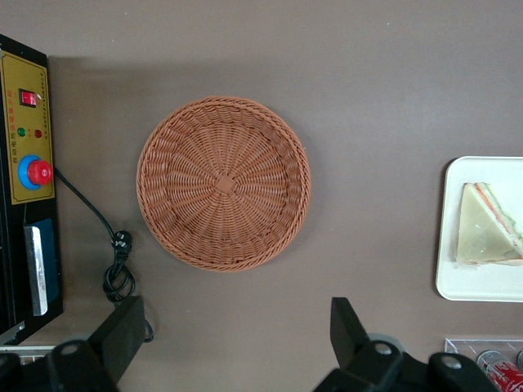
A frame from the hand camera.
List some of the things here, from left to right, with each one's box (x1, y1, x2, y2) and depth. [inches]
black control box: [0, 35, 63, 345], 20.9 in
round wicker basket: [136, 96, 311, 272], 22.3 in
white square plate: [436, 157, 523, 302], 23.0 in
clear plastic container: [445, 339, 523, 364], 23.7 in
triangular sandwich: [456, 183, 523, 265], 22.2 in
red soda can: [476, 350, 523, 392], 22.0 in

